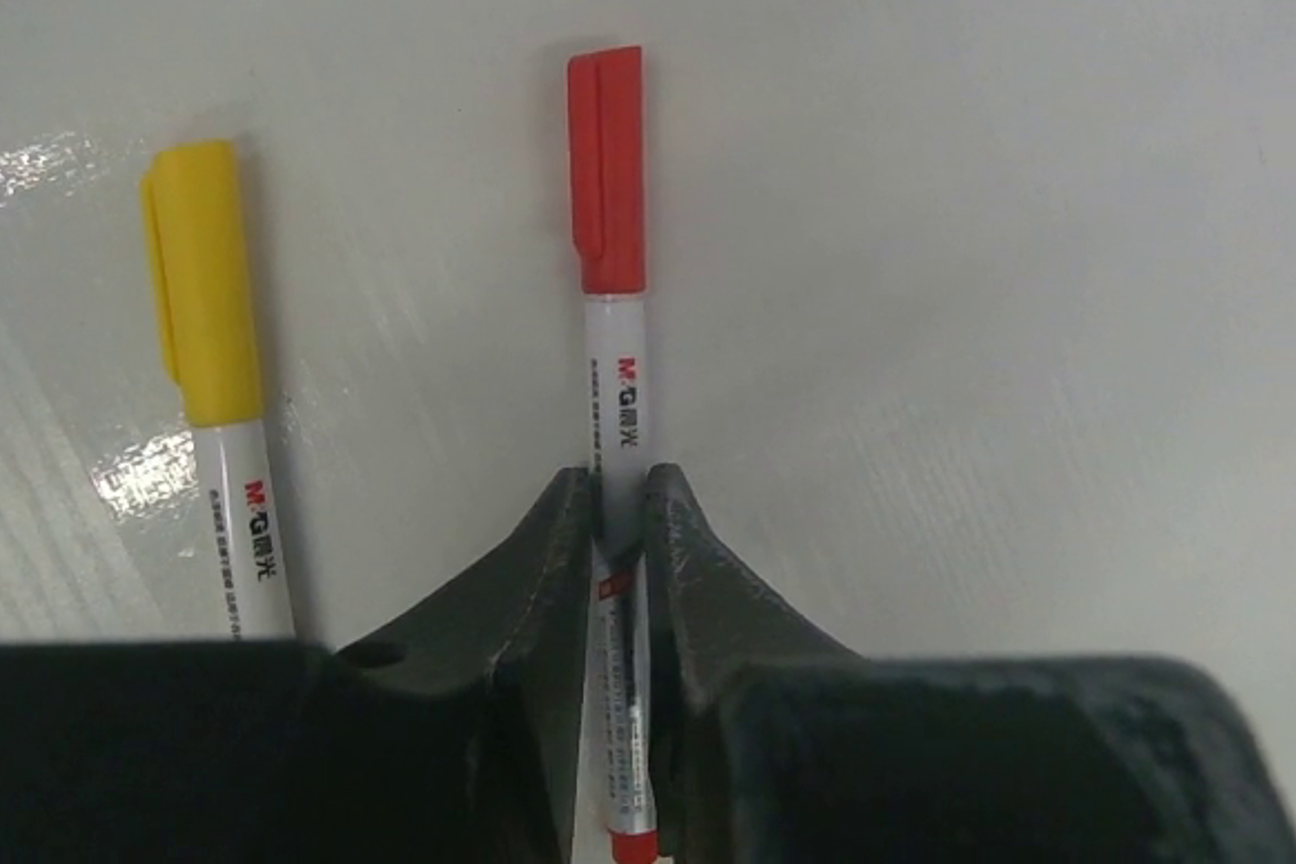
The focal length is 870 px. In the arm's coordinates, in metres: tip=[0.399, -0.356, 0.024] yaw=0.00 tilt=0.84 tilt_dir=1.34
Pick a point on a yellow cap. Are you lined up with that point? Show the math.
Yellow cap: at (190, 185)
Going straight down, the gripper lands at: (620, 482)
Offset right in the image ≈ -0.065 m
Offset up in the image ≈ 0.047 m
Image right, in the arm's axes = (cos(yaw), sin(yaw)) = (cos(0.00), sin(0.00)) = (1.000, 0.000)
Image up, in the arm's axes = (-sin(yaw), cos(yaw)) = (0.000, 1.000)
Move = offset right × image right + offset up × image up = -0.065 × (1.000, 0.000) + 0.047 × (0.000, 1.000) = (-0.065, 0.047) m
New position = tip + move = (0.399, -0.356) + (-0.065, 0.047) = (0.334, -0.309) m
Distance to move = √((-0.065)² + 0.047²) = 0.080 m
Lined up (within 0.02 m)? 0.080 ≥ 0.02, so no
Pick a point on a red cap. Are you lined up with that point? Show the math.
Red cap: at (604, 79)
Going straight down, the gripper lands at: (620, 482)
Offset right in the image ≈ -0.004 m
Offset up in the image ≈ 0.066 m
Image right, in the arm's axes = (cos(yaw), sin(yaw)) = (cos(0.00), sin(0.00)) = (1.000, 0.000)
Image up, in the arm's axes = (-sin(yaw), cos(yaw)) = (0.000, 1.000)
Move = offset right × image right + offset up × image up = -0.004 × (1.000, 0.000) + 0.066 × (0.000, 1.000) = (-0.004, 0.066) m
New position = tip + move = (0.399, -0.356) + (-0.004, 0.066) = (0.395, -0.290) m
Distance to move = √((-0.004)² + 0.066²) = 0.066 m
Lined up (within 0.02 m)? 0.066 ≥ 0.02, so no
